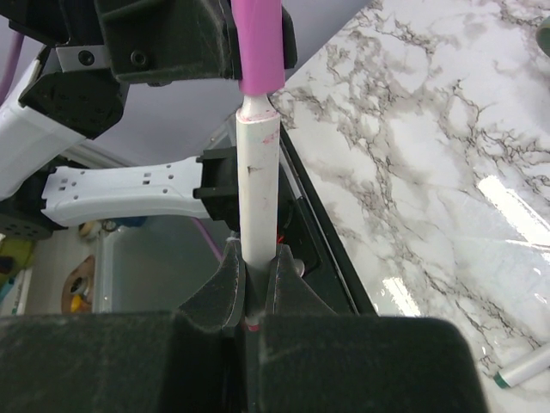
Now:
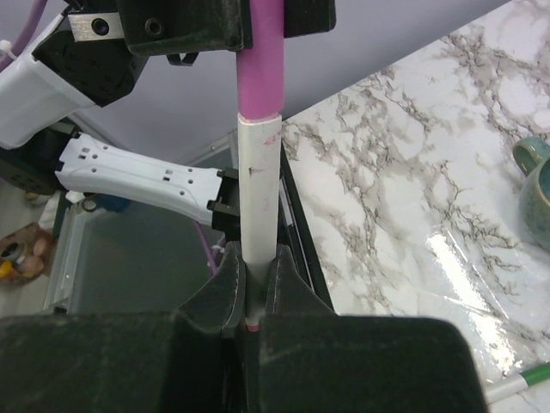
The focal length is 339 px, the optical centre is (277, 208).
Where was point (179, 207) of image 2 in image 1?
[167, 208]
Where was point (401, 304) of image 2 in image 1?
[434, 257]
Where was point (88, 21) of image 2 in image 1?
moved
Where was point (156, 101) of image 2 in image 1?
[142, 105]
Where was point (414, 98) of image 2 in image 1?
[409, 22]
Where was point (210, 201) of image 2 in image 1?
[195, 190]
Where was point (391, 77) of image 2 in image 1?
[379, 8]
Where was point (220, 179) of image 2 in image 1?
[200, 164]
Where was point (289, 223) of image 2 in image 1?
[297, 196]
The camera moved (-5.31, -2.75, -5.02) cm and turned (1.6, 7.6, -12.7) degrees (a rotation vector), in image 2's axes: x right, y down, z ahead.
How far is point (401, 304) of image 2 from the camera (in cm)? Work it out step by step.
Same point in image 1: (434, 257)
Lens distortion: small
Corrected for the turn = (434, 257) rotated by (-1.6, -7.6, 12.7) degrees = (369, 291)
Disparity in x = 369 - 401 = -32 px
Pixels from centre = 369 - 277 = 92 px
Depth = (focal length * move right - pixels from centre * move ahead) / disparity = (339 * (-5.31) - 92 * (-5.02)) / (-32) = (-1800.09 - (-461.84)) / (-32) = -1338.25 / (-32) = 41.8 cm
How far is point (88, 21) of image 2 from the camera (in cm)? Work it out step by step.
Same point in image 1: it moved, so can't triangulate
Depth ~ 12.5 cm
